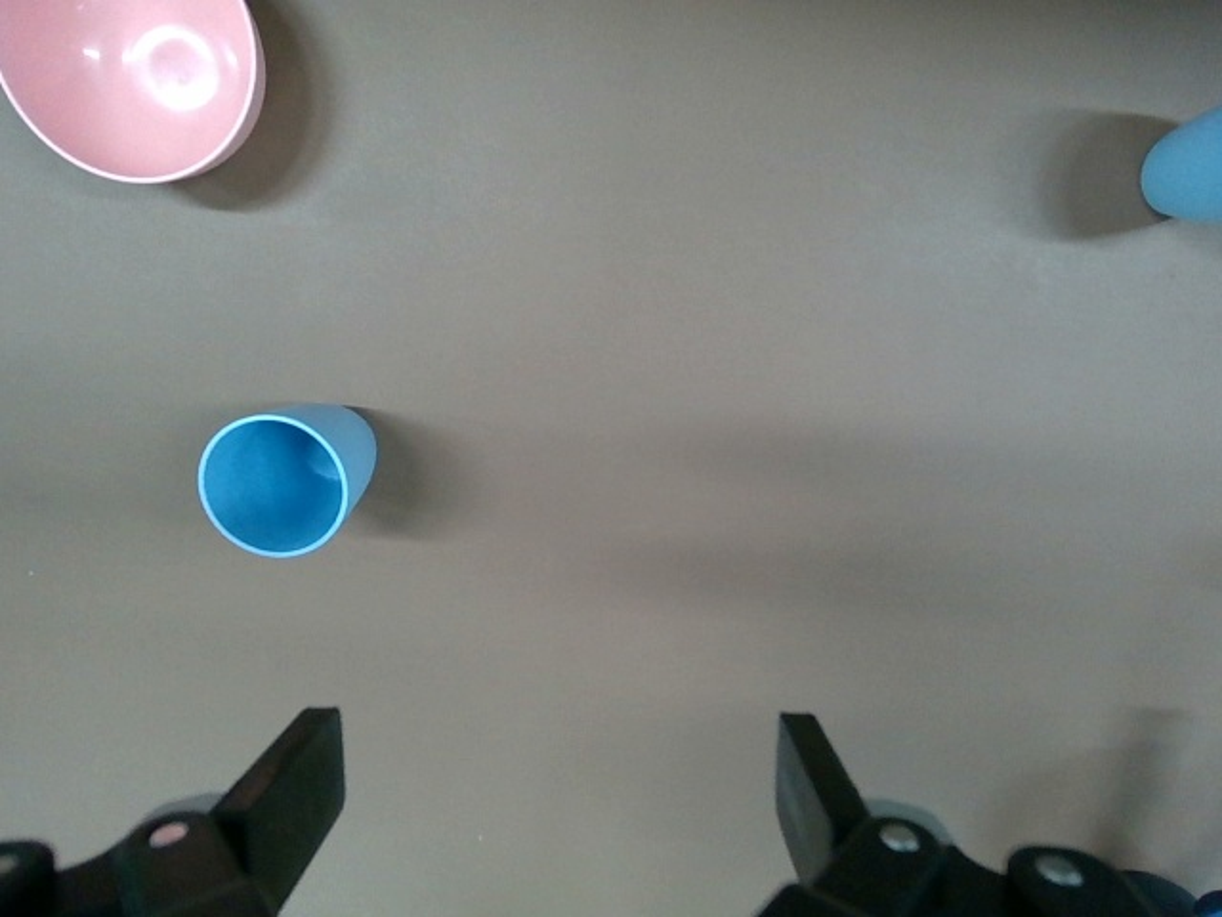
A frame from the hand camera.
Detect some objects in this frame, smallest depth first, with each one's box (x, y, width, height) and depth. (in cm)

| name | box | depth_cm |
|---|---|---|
| pink bowl | [0, 0, 265, 183] | 42.9 |
| blue cup | [199, 405, 177, 153] | 45.9 |

